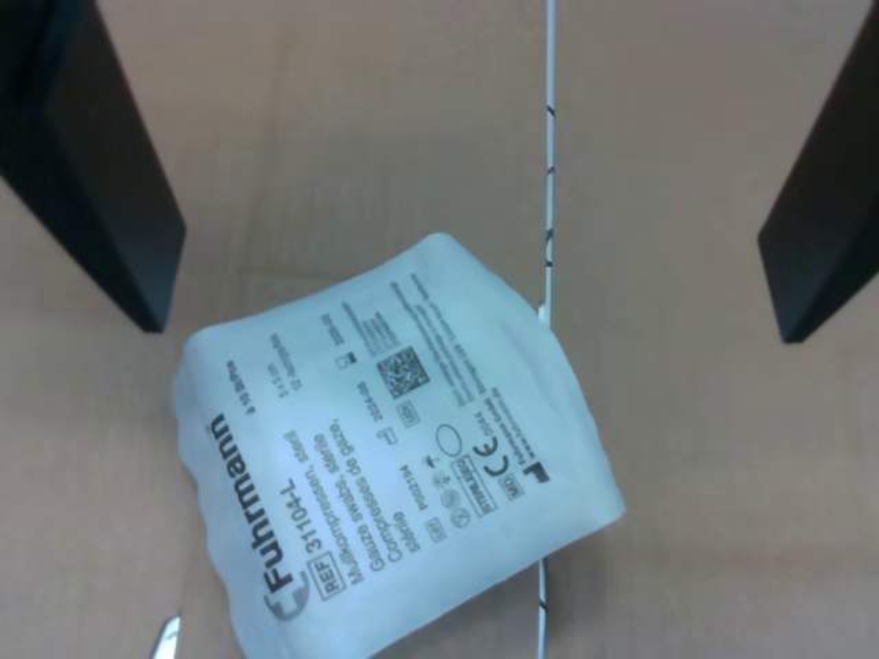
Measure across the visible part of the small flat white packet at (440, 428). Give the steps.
Real size ≈ 8.1 cm
Edges: (206, 526), (574, 374)
Size in the image = √((574 - 206)² + (526 - 374)²) = 398 px
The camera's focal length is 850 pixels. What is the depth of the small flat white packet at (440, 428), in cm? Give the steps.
Depth = focal length · real size / size in the image = 850 · 8.1 / 398 = 17.3 cm
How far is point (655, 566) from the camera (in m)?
0.19
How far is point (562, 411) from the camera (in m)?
0.17
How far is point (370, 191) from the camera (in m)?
0.22
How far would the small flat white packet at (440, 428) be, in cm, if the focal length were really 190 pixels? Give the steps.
Depth = focal length · real size / size in the image = 190 · 8.1 / 398 = 3.9 cm
